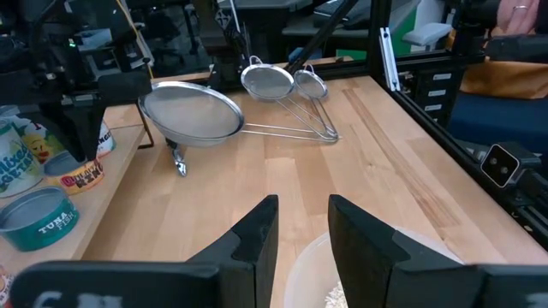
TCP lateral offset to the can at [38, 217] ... 10.2 in left
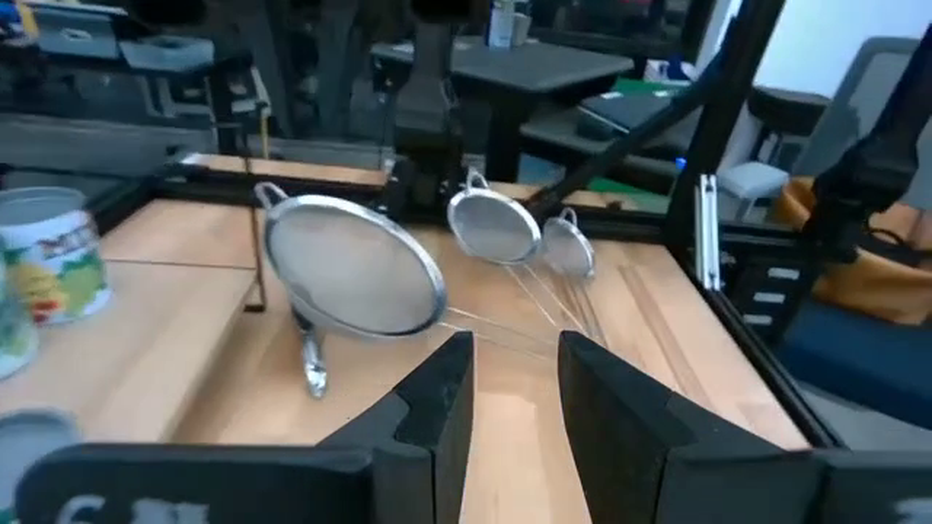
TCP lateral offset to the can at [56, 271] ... 11.9 in left
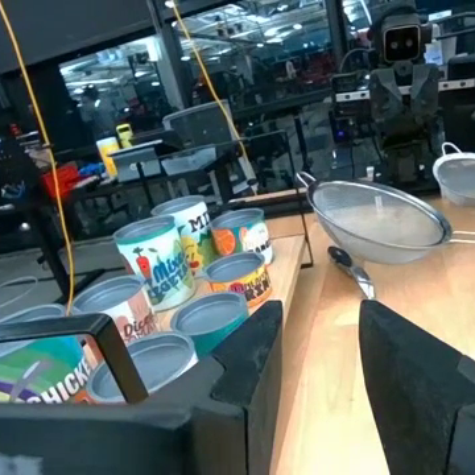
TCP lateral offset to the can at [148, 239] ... 5.5 in left
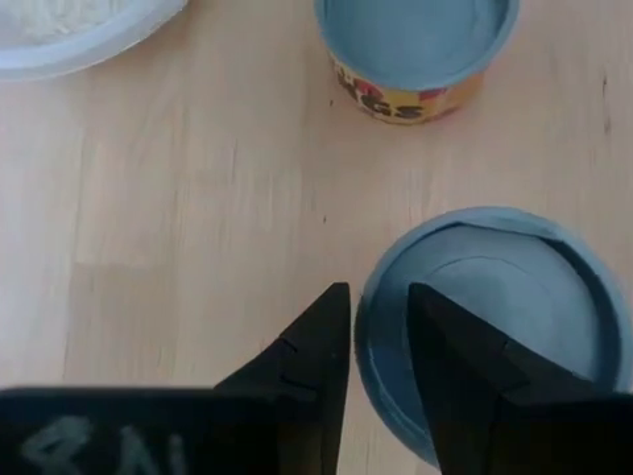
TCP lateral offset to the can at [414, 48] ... 0.6 in right
